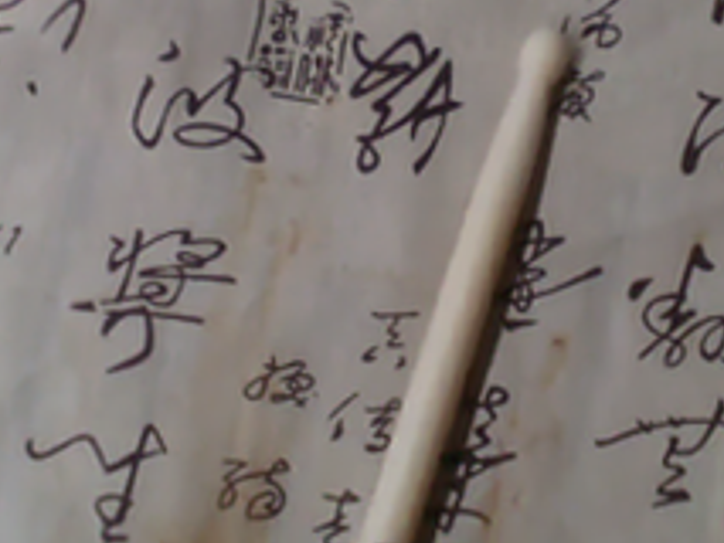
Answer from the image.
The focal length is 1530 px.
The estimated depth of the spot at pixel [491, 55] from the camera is 0.447 m.
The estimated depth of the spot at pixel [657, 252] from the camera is 0.451 m.
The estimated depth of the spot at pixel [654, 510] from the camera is 0.452 m.
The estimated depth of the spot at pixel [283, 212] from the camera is 0.446 m.
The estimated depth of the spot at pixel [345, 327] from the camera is 0.447 m.
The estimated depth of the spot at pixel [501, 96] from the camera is 0.446 m.
